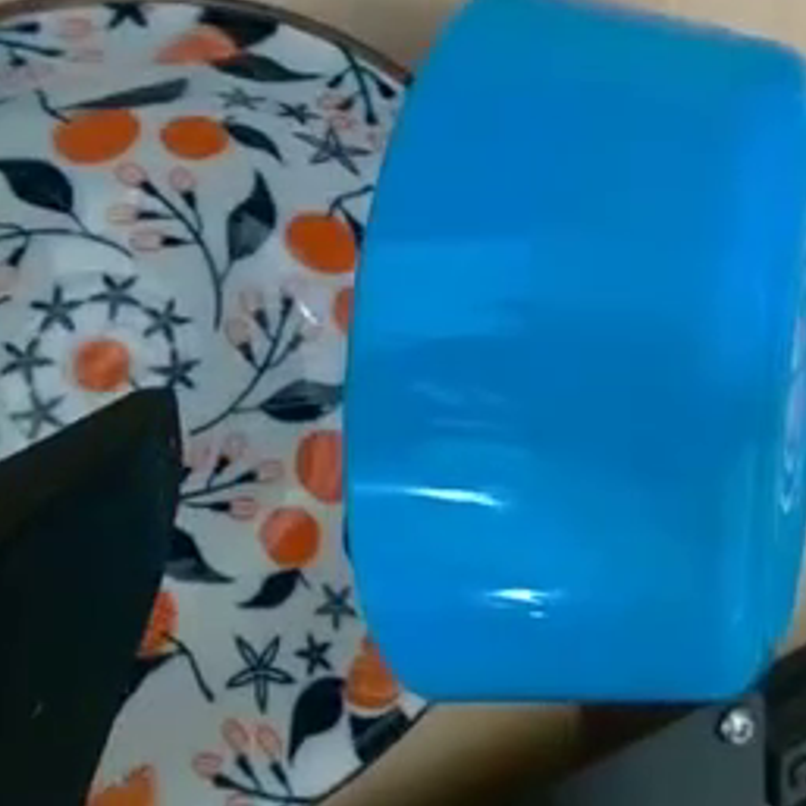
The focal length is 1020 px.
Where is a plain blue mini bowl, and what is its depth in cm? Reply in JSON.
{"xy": [588, 368], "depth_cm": 11.3}
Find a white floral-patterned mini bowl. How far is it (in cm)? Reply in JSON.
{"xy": [29, 227], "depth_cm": 15.5}
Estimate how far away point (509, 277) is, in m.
0.115
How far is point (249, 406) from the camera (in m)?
0.179
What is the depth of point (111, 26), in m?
0.115
